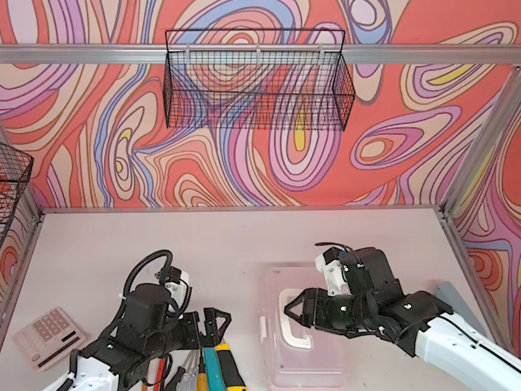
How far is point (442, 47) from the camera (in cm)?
94.0
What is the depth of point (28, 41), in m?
0.913
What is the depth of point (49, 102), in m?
1.024
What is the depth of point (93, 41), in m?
0.921
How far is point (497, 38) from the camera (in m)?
0.928
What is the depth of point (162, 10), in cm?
88.7
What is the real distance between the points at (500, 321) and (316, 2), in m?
0.851
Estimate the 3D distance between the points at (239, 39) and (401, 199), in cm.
66.8
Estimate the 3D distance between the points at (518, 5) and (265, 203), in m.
0.710
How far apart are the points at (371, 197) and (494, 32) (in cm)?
48.8
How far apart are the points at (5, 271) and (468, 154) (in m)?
1.251
